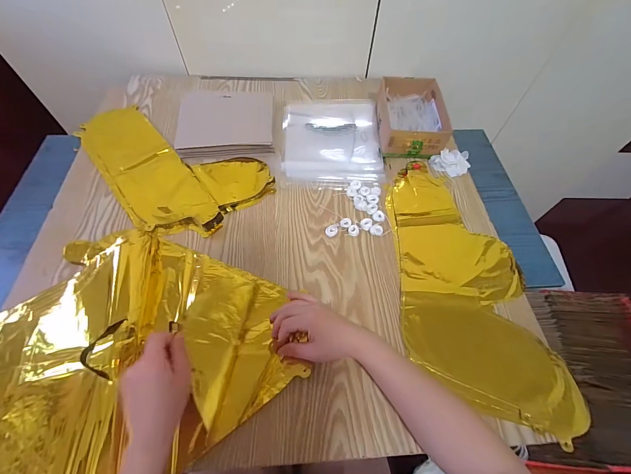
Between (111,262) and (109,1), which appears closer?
(111,262)

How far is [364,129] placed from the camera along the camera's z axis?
0.670 meters

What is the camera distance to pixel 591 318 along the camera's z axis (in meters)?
0.759

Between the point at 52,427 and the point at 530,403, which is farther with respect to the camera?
the point at 530,403

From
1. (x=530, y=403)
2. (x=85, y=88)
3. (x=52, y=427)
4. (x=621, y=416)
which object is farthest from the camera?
(x=85, y=88)

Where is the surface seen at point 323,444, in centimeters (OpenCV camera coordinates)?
(1.0, 25.7, 36.5)

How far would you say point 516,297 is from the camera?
1.597 ft

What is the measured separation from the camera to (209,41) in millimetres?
698

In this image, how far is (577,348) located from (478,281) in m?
0.471

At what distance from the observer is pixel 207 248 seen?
508 mm

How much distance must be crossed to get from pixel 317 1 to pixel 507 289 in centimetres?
70.8

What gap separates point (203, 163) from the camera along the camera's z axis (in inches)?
23.79

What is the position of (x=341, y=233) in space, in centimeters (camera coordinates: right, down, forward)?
(4.7, -0.7, 52.9)

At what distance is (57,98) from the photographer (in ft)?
2.906

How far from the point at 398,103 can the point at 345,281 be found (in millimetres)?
445

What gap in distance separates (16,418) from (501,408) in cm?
61.9

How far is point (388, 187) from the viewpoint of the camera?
591 mm

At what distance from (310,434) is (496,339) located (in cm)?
30.1

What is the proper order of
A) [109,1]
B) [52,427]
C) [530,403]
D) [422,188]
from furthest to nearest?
[109,1] > [422,188] > [530,403] > [52,427]

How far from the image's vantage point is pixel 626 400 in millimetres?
670

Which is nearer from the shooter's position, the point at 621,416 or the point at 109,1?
the point at 621,416

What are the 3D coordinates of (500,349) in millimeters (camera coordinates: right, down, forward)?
(274, 167, 437)

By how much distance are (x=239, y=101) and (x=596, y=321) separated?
104.8cm
